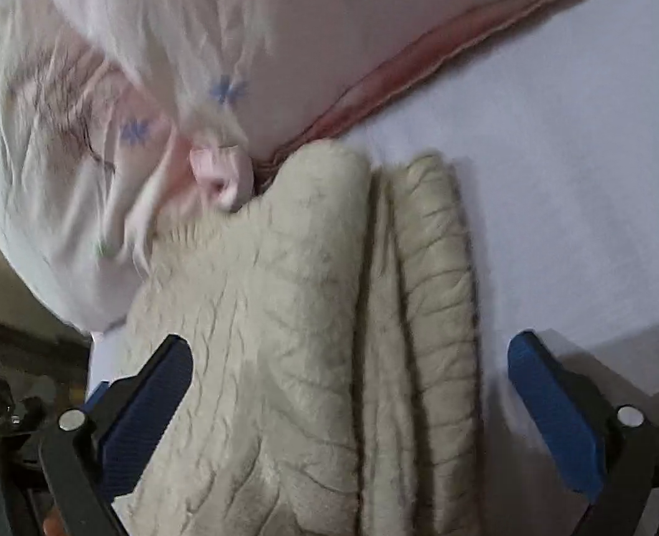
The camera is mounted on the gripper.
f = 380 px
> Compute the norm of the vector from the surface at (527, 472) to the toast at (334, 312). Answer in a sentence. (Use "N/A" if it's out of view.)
N/A
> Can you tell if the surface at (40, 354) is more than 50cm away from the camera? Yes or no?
yes
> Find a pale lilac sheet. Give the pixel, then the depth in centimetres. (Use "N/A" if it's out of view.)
(633, 149), 9.2cm
